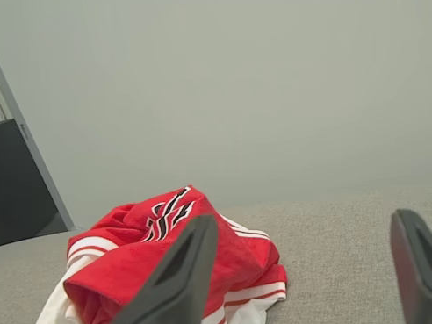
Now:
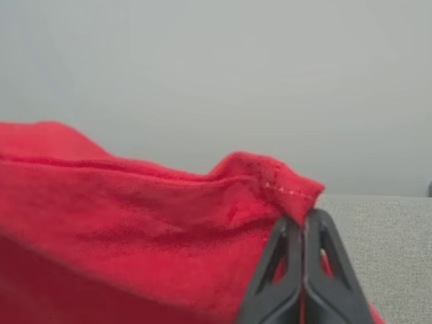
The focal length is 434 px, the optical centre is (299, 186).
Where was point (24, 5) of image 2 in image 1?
[94, 74]
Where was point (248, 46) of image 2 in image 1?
[297, 78]
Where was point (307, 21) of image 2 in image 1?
[349, 48]
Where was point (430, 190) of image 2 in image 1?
out of view
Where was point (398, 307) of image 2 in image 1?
out of view
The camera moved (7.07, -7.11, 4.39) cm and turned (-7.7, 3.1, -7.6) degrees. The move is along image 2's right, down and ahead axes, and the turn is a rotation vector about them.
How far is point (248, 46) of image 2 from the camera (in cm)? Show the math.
In image 1: (297, 78)
Lens distortion: small
Corrected for the turn = (297, 78) rotated by (7.7, -3.1, 7.6) degrees = (292, 13)
Disparity in x = 292 - 248 = 44 px
Pixels from centre = 292 - 299 = -7 px
Depth = (focal length * move right - pixels from centre * move ahead) / disparity = (434 * 7.07 - (-7) * 4.39) / 44 = (3068.38 - (-30.73)) / 44 = 3099.11 / 44 = 70.4 cm
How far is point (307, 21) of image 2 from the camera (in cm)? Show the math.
In image 1: (349, 48)
Lens distortion: small
Corrected for the turn = (349, 48) rotated by (7.7, -3.1, 7.6) degrees = (350, -11)
Disparity in x = 350 - 307 = 43 px
Pixels from centre = 350 - 299 = 51 px
Depth = (focal length * move right - pixels from centre * move ahead) / disparity = (434 * 7.07 - 51 * 4.39) / 43 = (3068.38 - 223.89) / 43 = 2844.49 / 43 = 66.2 cm
